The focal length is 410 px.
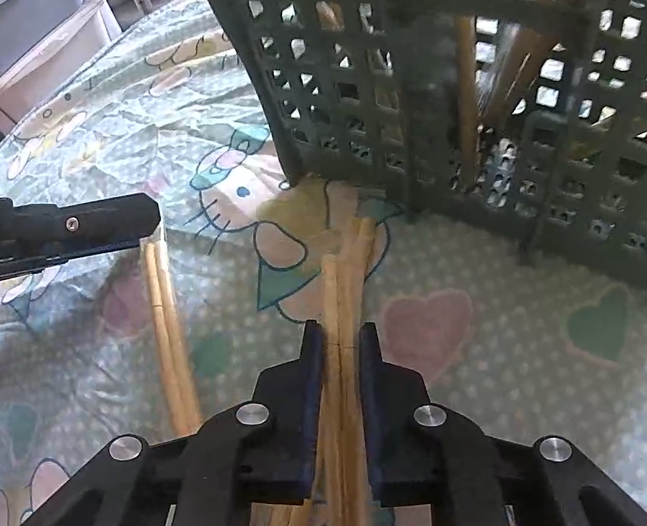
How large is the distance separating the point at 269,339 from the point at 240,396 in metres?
0.023

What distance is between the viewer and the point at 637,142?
78 mm

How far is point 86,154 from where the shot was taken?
0.236 metres

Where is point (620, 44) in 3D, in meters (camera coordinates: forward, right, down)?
(0.060, 0.062, -0.045)

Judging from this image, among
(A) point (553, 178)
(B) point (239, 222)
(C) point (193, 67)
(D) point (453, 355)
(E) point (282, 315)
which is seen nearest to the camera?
(A) point (553, 178)

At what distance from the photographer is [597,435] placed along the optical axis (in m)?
0.101

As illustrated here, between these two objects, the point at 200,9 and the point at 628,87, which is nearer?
the point at 628,87

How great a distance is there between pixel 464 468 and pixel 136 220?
5.84 inches

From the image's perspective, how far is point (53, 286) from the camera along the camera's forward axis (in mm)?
182

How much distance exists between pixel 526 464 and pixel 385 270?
0.301 ft

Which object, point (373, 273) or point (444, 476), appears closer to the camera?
point (444, 476)

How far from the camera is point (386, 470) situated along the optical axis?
0.226 ft

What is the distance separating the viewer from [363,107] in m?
0.125

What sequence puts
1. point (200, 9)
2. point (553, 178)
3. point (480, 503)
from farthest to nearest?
point (200, 9), point (553, 178), point (480, 503)

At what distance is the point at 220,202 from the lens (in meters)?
0.182

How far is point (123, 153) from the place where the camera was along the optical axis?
0.224m

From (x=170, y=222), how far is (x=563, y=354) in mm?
173

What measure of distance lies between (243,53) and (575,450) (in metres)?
0.149

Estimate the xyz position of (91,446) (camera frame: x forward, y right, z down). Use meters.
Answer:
(0.134, -0.094, 0.075)

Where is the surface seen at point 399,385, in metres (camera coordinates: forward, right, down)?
(0.093, 0.018, 0.029)

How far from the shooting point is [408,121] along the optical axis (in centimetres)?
11.9

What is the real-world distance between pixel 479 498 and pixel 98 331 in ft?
0.536

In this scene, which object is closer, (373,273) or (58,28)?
(373,273)
